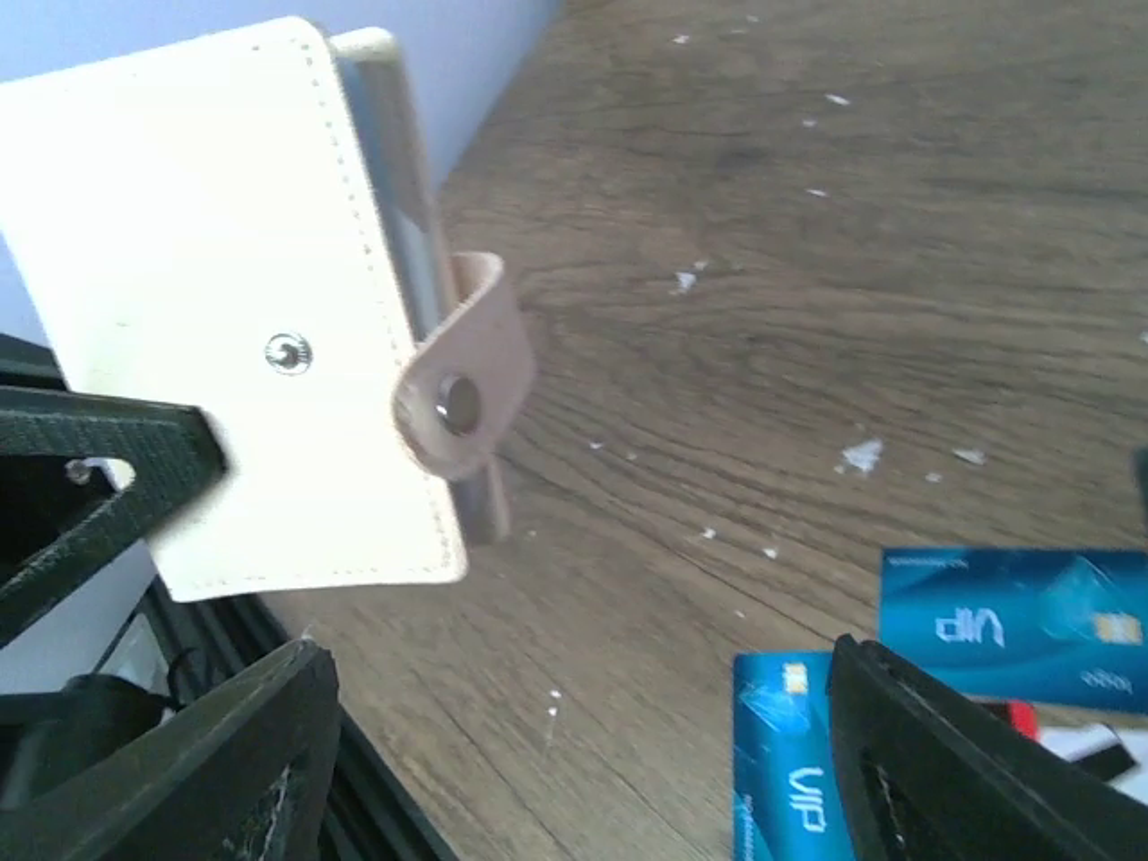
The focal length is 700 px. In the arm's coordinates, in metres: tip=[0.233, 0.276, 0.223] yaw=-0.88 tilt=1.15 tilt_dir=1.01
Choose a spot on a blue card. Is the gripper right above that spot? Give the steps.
Blue card: pixel (1005, 619)
Going straight down, the gripper lands at: (932, 823)
Offset right in the image ≈ 0.041 m
Offset up in the image ≈ 0.062 m
Image right, in the arm's axes = (cos(yaw), sin(yaw)) = (cos(-0.88), sin(-0.88)) = (0.637, -0.771)
Image up, in the arm's axes = (-sin(yaw), cos(yaw)) = (0.771, 0.637)
Move = offset right * image right + offset up * image up = 0.041 * (0.637, -0.771) + 0.062 * (0.771, 0.637) = (0.074, 0.008) m
New position = tip + move = (0.233, 0.276) + (0.074, 0.008) = (0.307, 0.284) m
Distance to move = sqrt(0.074^2 + 0.008^2) = 0.074 m
Lined up (within 0.02 m)? 0.074 >= 0.02, so no
